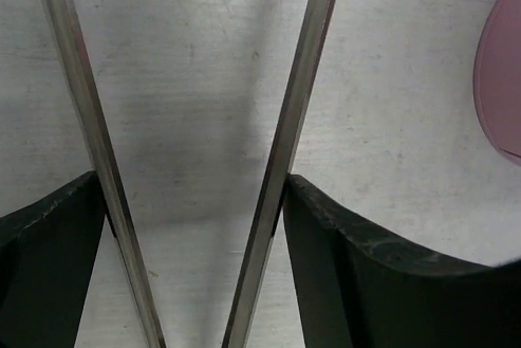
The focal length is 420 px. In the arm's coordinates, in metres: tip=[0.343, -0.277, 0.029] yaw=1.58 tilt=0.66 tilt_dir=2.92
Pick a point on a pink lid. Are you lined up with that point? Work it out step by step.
Pink lid: pixel (515, 57)
Where the gripper would land if lowered vertically: (187, 168)
Offset right in the picture: about 0.120 m
Offset up in the picture: about 0.044 m
Picture right, in the arm's axes = (cos(yaw), sin(yaw)) = (cos(1.58), sin(1.58)) = (-0.009, 1.000)
Picture up, in the arm's axes = (-sin(yaw), cos(yaw)) = (-1.000, -0.009)
Move = offset right * picture right + offset up * picture up = 0.120 * (-0.009, 1.000) + 0.044 * (-1.000, -0.009) = (-0.045, 0.120) m
Target = tip + move = (0.343, -0.277) + (-0.045, 0.120) = (0.298, -0.157) m
Length of the move = sqrt((-0.045)^2 + 0.120^2) = 0.128 m
Lined up (within 0.02 m)? 0.128 >= 0.02, so no
